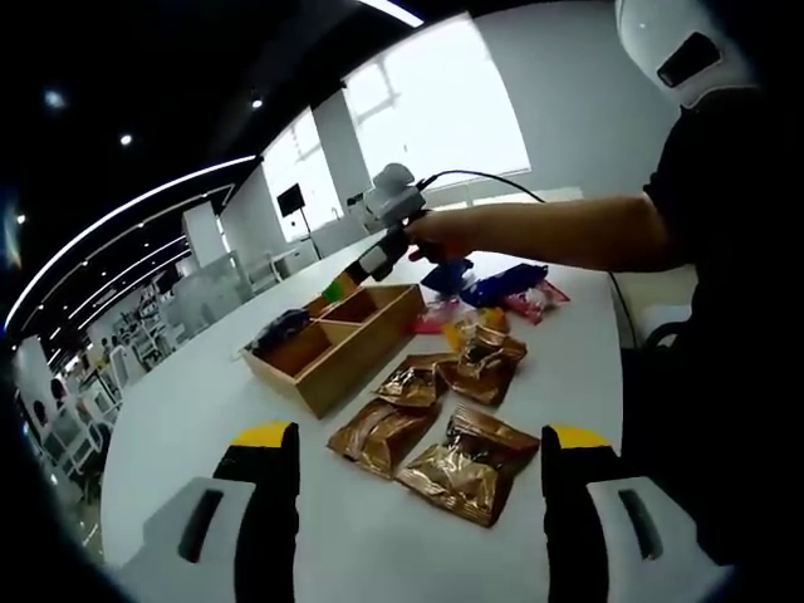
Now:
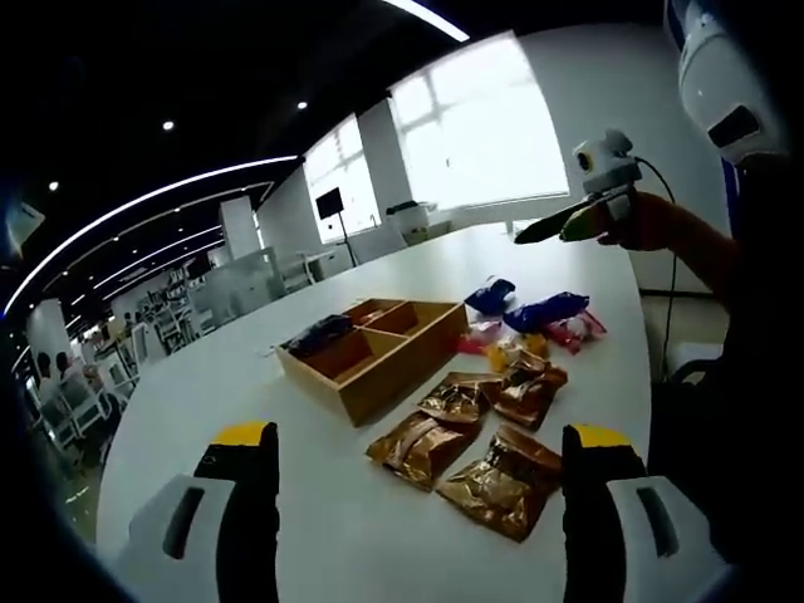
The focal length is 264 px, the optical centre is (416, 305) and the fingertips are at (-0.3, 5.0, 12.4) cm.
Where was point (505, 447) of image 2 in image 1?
[465, 428]
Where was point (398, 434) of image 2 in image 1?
[357, 423]
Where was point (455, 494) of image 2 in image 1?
[415, 481]
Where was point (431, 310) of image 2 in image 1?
[387, 295]
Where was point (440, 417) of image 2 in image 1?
[397, 403]
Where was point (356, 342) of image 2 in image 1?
[314, 335]
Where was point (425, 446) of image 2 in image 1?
[382, 433]
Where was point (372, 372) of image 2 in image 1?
[327, 363]
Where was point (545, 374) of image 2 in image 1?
[504, 349]
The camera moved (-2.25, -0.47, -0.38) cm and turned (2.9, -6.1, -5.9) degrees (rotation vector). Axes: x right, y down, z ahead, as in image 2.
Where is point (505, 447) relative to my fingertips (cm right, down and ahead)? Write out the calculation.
Same point in image 1: (465, 428)
Lens distortion: too large to triangulate
Estimated depth ≈ 15.4 cm
Right of the camera ≈ 6.1 cm
Down from the camera ≈ 9.7 cm
Offset = (right, down, depth) - fingertips = (6.1, 9.7, 15.4) - (-0.3, 5.0, 12.4) = (6.4, 4.7, 3.0) cm
Between the fingers? no
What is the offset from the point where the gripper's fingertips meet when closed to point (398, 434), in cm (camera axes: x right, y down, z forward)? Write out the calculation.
Same point in image 1: (357, 423)
Lens distortion: too large to triangulate
Estimated depth ≈ 19.4 cm
Right of the camera ≈ -1.4 cm
Down from the camera ≈ 10.3 cm
Offset = (right, down, depth) - fingertips = (-1.4, 10.3, 19.4) - (-0.3, 5.0, 12.4) = (-1.1, 5.3, 7.0) cm
Between the fingers? no
